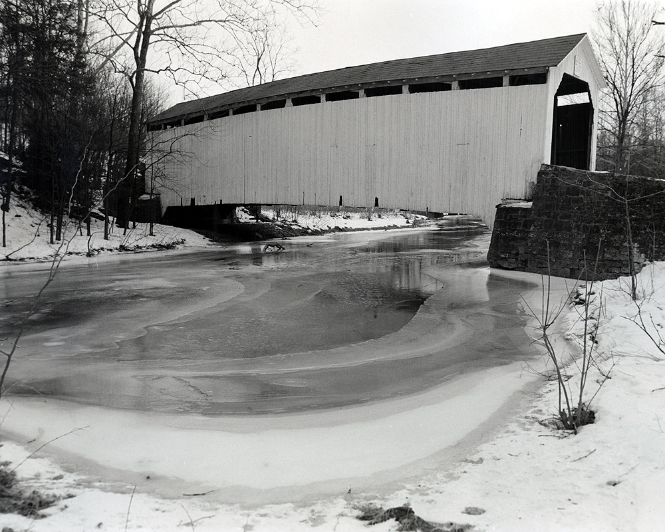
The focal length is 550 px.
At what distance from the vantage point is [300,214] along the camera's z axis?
31250mm

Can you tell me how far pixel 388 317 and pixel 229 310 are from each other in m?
2.30

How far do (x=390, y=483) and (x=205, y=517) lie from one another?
1.03 m

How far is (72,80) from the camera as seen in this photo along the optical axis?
1406 centimetres

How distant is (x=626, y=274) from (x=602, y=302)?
236cm

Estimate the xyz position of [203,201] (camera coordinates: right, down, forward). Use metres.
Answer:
(-4.60, -2.28, 19.72)

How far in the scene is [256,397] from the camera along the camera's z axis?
183 inches

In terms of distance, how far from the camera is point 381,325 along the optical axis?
7.27m

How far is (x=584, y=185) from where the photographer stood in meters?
10.1

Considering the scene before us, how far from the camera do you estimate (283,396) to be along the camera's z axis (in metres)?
4.67

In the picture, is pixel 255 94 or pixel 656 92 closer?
pixel 255 94

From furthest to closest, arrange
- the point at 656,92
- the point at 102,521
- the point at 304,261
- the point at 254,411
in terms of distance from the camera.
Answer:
the point at 656,92 → the point at 304,261 → the point at 254,411 → the point at 102,521

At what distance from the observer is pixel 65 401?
4.44 metres

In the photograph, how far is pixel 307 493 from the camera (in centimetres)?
302

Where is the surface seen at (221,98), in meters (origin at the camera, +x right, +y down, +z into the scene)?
(-3.91, -5.90, 19.50)

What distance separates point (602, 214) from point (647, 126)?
19.4 meters

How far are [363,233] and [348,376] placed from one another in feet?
75.8

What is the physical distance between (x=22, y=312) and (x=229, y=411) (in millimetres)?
4724

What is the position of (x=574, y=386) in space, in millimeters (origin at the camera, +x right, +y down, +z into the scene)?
(2017, 1004, 4617)

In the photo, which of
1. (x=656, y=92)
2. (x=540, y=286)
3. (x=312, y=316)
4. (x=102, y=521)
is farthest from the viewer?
(x=656, y=92)

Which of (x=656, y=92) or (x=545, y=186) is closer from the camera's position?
(x=545, y=186)

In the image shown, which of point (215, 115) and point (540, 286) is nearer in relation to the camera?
point (540, 286)

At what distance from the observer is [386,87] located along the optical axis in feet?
49.1
